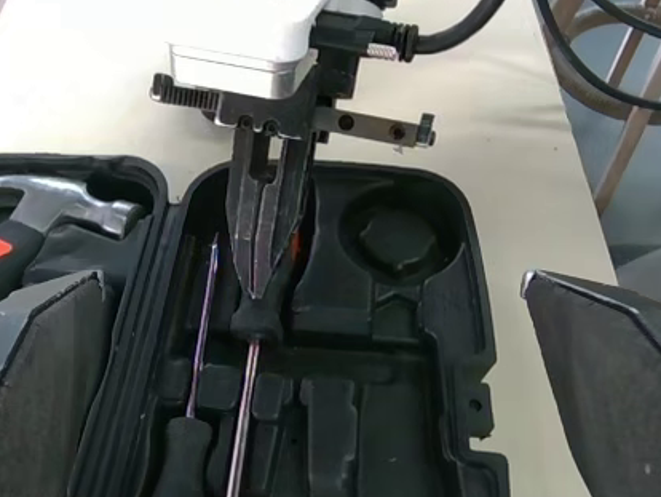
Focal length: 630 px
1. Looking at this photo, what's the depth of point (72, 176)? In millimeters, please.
Close to 296 mm.
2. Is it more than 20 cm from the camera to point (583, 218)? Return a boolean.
True
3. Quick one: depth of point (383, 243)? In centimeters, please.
Close to 29.1 cm.
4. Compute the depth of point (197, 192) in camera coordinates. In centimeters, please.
Somewhere near 28.5 cm.
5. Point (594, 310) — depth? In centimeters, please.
Somewhere near 8.7 cm.
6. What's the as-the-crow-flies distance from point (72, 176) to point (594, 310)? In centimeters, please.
Roughly 26.6 cm in a straight line.
